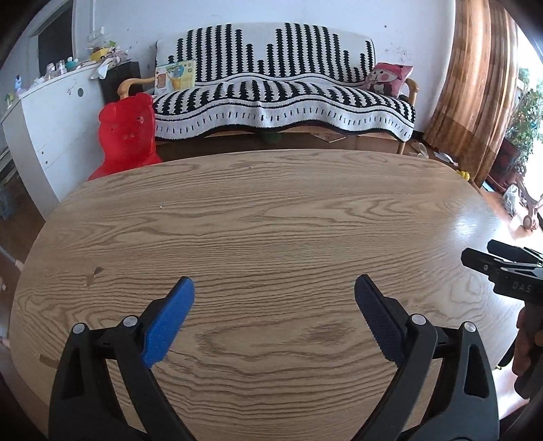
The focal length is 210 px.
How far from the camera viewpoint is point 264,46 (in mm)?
1035

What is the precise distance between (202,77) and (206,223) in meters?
1.29

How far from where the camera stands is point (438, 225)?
289 millimetres

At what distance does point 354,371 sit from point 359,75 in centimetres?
165.0

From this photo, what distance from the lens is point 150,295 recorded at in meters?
0.21

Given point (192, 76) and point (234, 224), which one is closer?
point (234, 224)

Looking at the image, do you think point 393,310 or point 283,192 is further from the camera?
point 283,192

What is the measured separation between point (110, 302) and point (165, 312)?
206 millimetres

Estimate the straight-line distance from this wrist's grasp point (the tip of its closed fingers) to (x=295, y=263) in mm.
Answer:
120

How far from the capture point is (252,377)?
153 mm

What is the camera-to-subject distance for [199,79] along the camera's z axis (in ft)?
3.58

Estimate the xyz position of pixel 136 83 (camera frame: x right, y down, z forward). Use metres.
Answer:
(-0.817, -0.827, 0.860)

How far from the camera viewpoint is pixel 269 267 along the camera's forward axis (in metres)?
0.24

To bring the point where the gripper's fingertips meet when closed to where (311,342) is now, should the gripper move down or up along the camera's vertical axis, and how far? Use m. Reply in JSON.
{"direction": "down", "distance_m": 0.087}

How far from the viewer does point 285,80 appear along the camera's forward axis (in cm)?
114.2

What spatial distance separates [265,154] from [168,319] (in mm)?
397

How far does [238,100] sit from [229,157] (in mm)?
575

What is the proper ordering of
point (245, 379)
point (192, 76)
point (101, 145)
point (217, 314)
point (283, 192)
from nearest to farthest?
point (245, 379)
point (217, 314)
point (283, 192)
point (101, 145)
point (192, 76)

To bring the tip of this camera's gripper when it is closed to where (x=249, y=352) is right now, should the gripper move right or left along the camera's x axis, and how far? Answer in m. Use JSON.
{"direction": "left", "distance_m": 0.021}

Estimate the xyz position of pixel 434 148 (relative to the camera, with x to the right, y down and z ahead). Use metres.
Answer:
(1.756, -0.776, 1.638)

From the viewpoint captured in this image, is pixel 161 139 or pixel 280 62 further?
pixel 280 62

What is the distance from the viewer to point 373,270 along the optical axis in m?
0.23

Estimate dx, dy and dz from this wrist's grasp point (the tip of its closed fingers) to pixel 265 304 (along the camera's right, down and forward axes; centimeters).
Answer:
(-0.6, 5.4, 7.9)

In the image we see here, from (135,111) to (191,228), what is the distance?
83.8 cm

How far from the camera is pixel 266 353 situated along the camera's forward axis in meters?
0.17

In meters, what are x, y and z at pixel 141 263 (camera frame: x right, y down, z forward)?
(-0.174, 0.057, 0.236)

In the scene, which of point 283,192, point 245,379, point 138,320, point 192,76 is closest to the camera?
point 138,320
